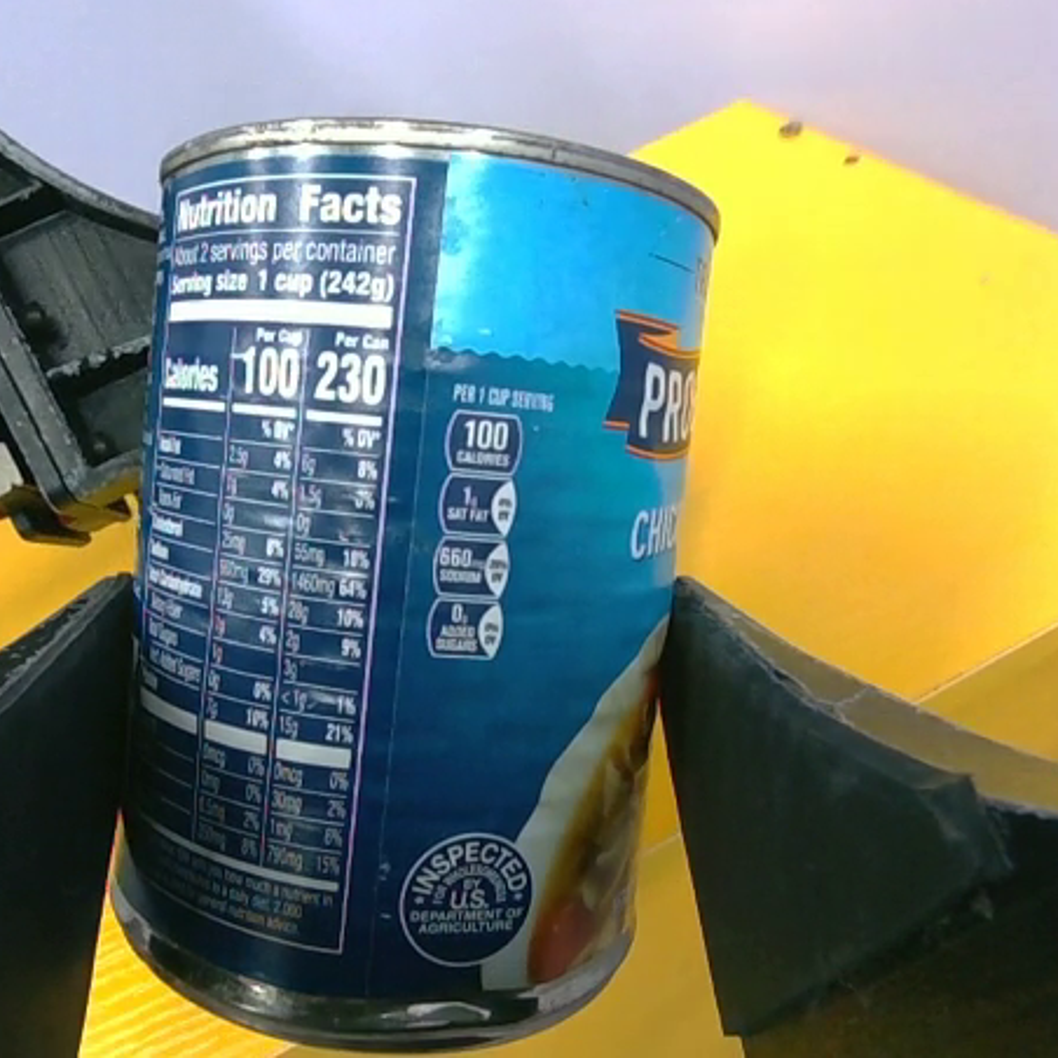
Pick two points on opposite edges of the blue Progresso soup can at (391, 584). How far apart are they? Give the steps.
Real size ≈ 6.8 cm
Edge pixels: (140, 567), (668, 603)
Size in pixels = √((668 - 140)² + (603 - 567)²) = 529 px
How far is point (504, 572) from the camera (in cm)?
10.3
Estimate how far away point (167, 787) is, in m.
0.112
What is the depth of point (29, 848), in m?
0.098
